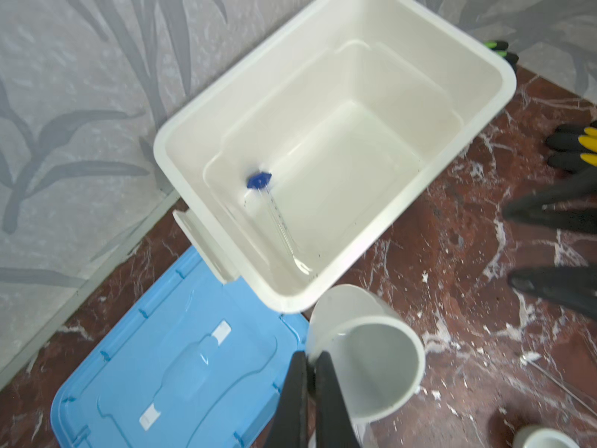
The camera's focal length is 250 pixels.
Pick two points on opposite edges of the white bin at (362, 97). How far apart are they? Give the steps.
Real span ≈ 23.7 cm
Edges: (245, 57), (404, 210)
Span in pixels = √((404 - 245)² + (210 - 57)²) = 221 px
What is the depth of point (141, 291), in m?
0.404
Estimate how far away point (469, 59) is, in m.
0.265
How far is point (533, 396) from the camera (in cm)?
32.4
